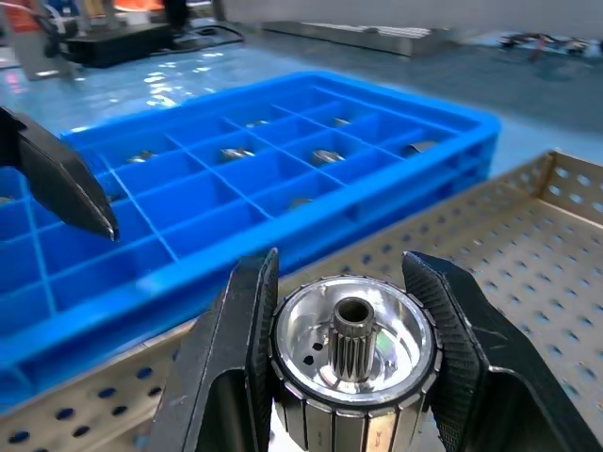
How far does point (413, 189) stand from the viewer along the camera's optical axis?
0.230m

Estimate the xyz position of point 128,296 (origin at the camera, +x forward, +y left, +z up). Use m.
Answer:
(0.145, 0.065, -0.027)

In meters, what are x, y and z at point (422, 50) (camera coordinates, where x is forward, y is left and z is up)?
(0.755, -0.265, 0.365)

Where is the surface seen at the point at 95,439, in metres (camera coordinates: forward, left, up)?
(0.152, 0.081, -0.087)

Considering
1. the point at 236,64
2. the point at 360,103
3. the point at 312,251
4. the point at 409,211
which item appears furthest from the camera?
the point at 236,64

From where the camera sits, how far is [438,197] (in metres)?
0.249

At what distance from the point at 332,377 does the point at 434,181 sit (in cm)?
19.4

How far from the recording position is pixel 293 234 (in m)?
0.178

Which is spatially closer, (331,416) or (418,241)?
(331,416)

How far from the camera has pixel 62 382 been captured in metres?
0.140

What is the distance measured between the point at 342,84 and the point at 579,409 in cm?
33.4

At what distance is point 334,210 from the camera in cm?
18.8

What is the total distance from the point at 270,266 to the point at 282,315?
1.2 centimetres

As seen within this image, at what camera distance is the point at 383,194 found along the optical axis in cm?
21.3

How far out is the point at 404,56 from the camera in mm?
759

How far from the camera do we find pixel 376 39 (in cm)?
81.2

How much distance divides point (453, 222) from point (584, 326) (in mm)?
86

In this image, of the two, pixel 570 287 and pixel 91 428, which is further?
pixel 570 287

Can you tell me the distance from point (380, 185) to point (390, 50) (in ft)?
2.295

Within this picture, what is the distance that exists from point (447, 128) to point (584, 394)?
206 mm

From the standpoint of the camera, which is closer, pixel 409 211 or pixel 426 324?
pixel 426 324

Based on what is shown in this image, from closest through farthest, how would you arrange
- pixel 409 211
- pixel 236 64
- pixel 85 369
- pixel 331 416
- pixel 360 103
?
1. pixel 331 416
2. pixel 85 369
3. pixel 409 211
4. pixel 360 103
5. pixel 236 64

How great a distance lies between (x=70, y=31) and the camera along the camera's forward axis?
0.825 metres
